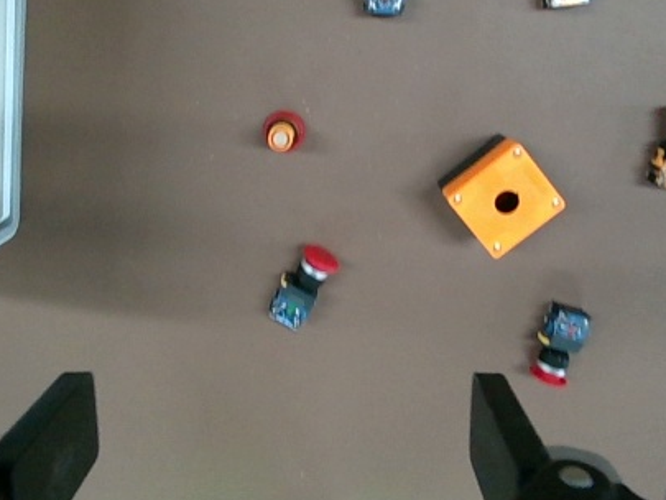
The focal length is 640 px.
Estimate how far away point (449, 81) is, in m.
0.589
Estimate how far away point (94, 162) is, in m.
0.605
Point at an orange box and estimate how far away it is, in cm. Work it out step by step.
Location: (499, 189)
Edge pixels: (466, 223), (537, 166)
Span in the image = sqrt((537 - 466)^2 + (223 - 166)^2) = 91 px
True span: about 7.7 cm
Distance = focal length * true span / span in the image = 640 * 7.7 / 91 = 54.2 cm
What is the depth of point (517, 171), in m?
0.543
